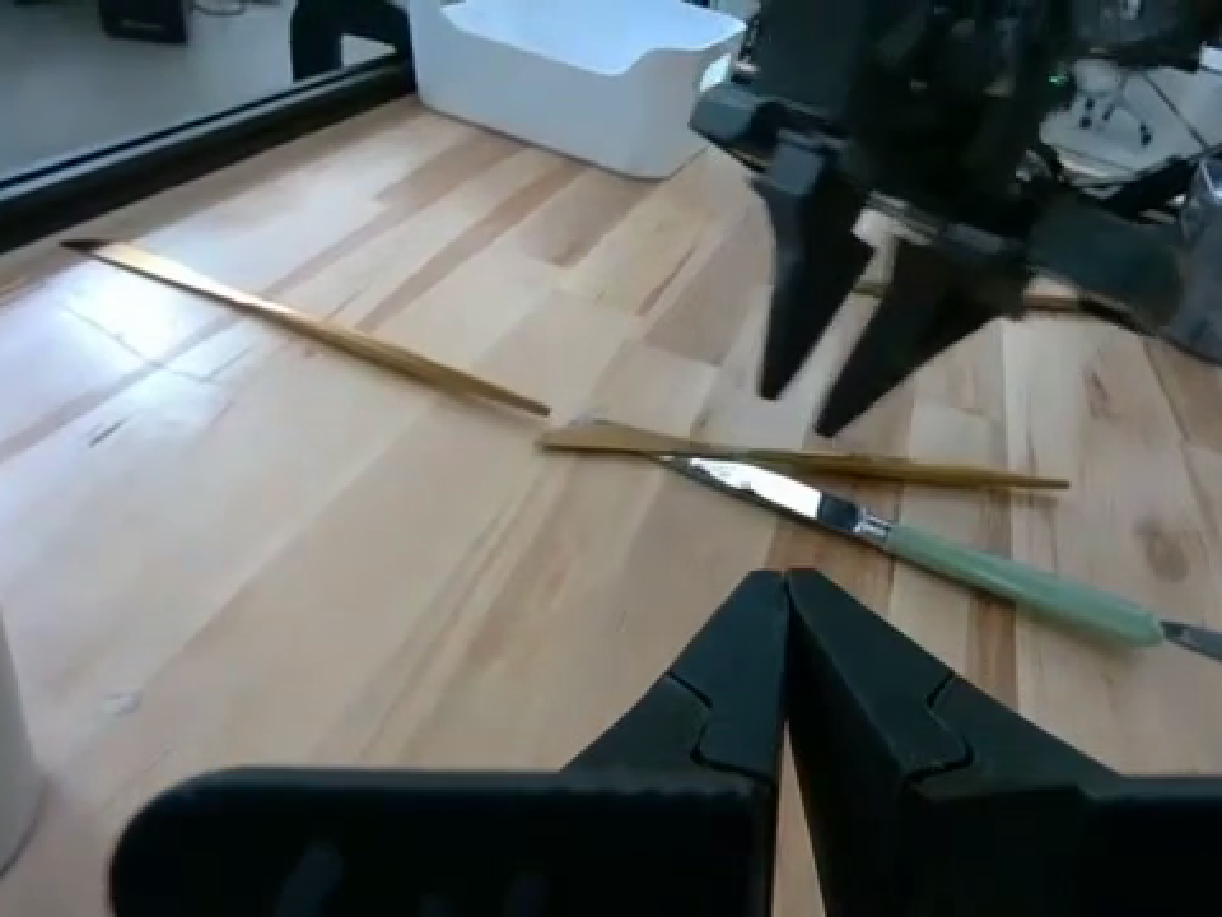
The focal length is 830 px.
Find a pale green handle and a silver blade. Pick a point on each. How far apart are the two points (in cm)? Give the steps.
Pale green handle: at (1103, 612), depth ≈ 28.5 cm
Silver blade: at (742, 480), depth ≈ 31.0 cm
Offset across the image ≈ 13.3 cm
Depth offset = 31.0 - 28.5 = 2.5 cm
Straight-line distance = √(offset across the image² + depth offset²) = √(13.3² + 2.5²) = 13.5 cm
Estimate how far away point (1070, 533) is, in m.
0.331
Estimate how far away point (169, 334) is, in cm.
30.2
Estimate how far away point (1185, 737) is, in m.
0.259
